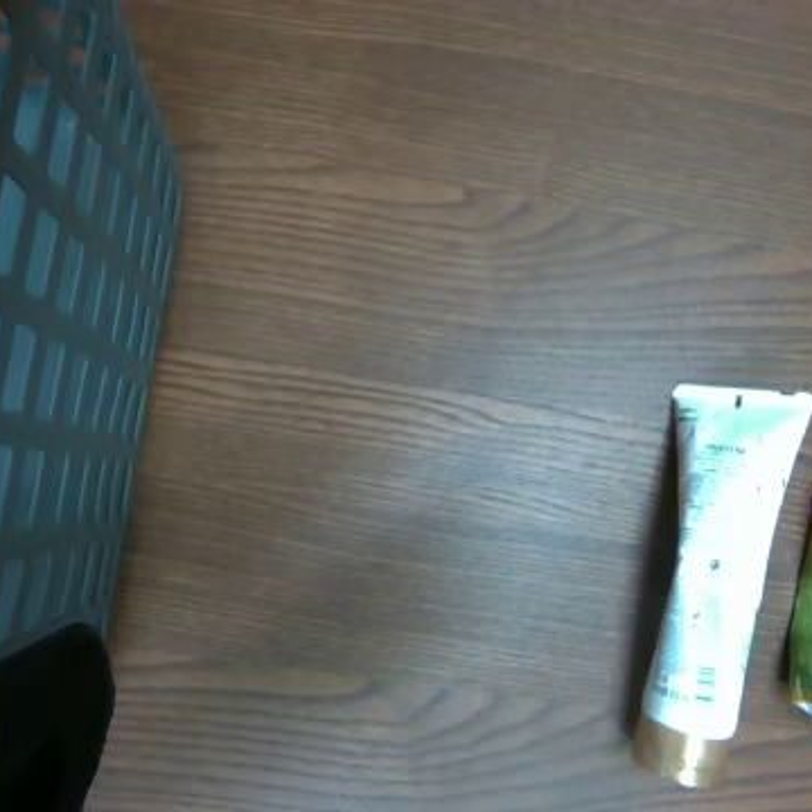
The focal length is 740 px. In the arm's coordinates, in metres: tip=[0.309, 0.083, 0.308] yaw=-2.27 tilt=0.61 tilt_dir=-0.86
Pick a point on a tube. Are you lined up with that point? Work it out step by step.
Tube: pixel (738, 425)
Where the gripper would land if lowered vertically: (417, 549)
Gap right in the image ≈ 0.171 m
Gap up in the image ≈ 0.069 m
Image right, in the arm's axes = (cos(yaw), sin(yaw)) = (cos(-2.27), sin(-2.27)) = (-0.644, -0.765)
Image up, in the arm's axes = (-sin(yaw), cos(yaw)) = (0.765, -0.644)
Move = gap right · image right + gap up · image up = 0.171 · (-0.644, -0.765) + 0.069 · (0.765, -0.644) = (-0.057, -0.175) m
Target = tip + move = (0.309, 0.083) + (-0.057, -0.175) = (0.252, -0.092) m
Length of the move = √((-0.057)² + (-0.175)²) = 0.184 m
Lined up (within 0.02 m)? 0.184 ≥ 0.02, so no
